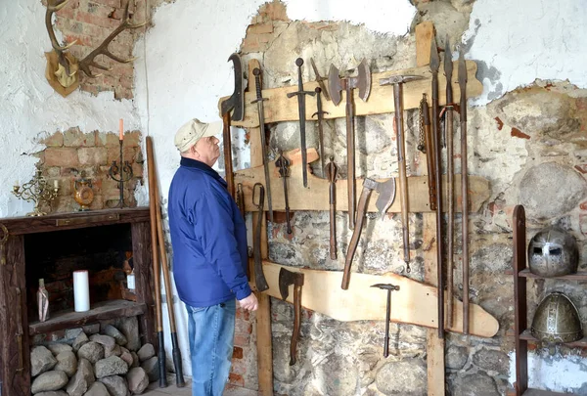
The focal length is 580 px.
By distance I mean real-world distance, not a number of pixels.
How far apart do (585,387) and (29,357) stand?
9.66ft

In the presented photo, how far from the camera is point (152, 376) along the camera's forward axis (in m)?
3.96

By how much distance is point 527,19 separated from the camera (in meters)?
2.71

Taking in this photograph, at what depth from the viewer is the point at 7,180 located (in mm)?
3439

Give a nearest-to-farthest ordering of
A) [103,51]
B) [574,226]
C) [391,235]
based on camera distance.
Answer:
[574,226] < [391,235] < [103,51]

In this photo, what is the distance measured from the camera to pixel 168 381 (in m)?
3.96

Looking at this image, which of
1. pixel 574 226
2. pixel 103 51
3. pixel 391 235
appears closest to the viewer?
pixel 574 226

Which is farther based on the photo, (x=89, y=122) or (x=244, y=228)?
(x=89, y=122)

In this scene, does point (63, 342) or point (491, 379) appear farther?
point (63, 342)

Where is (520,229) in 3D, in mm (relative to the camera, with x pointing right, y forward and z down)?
(1019, 2615, 140)

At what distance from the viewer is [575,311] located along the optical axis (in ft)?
8.27

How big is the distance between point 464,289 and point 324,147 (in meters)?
1.11

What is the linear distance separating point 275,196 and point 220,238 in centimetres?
80

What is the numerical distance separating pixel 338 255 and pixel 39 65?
85.0 inches

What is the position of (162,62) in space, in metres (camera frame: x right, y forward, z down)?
(-0.90, 4.04, -0.94)

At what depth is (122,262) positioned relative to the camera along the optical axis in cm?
424

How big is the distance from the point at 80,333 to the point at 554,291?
9.17 feet

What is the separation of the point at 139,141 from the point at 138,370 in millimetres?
1580

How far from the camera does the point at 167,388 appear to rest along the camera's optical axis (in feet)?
12.6

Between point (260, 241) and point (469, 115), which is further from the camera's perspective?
point (260, 241)

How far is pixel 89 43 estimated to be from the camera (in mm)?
3863

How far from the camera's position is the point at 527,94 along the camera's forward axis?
272cm

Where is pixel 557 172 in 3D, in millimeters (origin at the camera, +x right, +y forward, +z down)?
(1212, 2682, -117)
